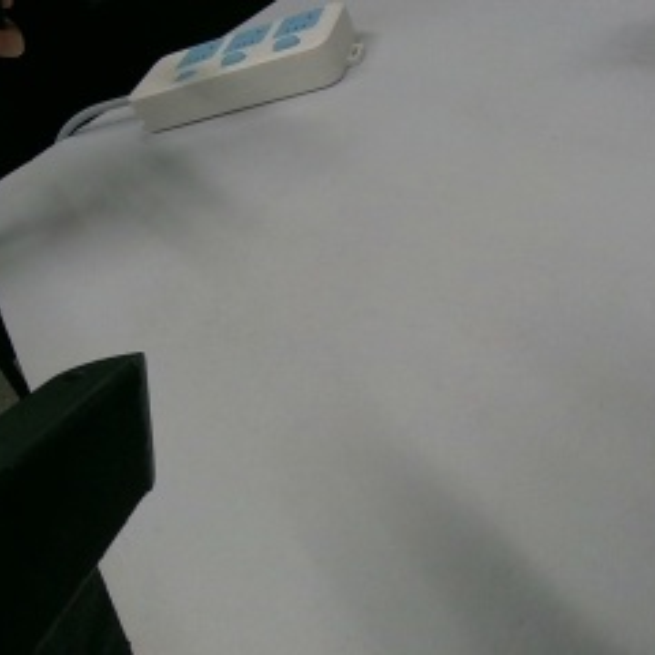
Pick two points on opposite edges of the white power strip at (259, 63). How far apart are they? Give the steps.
Real size: about 16.8 cm
Edge pixels: (129, 100), (355, 37)
Size in the image = sqrt((355 - 129)^2 + (100 - 37)^2) = 235 px
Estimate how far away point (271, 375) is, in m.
0.232
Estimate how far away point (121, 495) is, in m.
0.086
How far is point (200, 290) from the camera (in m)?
0.288
